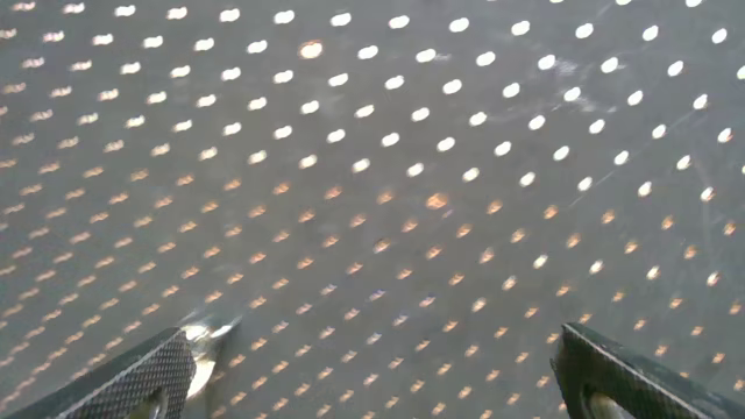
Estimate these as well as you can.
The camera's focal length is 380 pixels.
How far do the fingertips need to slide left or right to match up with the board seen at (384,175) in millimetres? For the fingers to line up with the board seen at (384,175), the hand should shift 7 mm right.
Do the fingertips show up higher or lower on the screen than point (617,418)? In the camera image, the fingertips appear higher than point (617,418).
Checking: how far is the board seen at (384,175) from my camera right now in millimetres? The depth of the board seen at (384,175) is 192 mm.
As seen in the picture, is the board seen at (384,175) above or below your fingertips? The board seen at (384,175) appears above the fingertips in the picture.
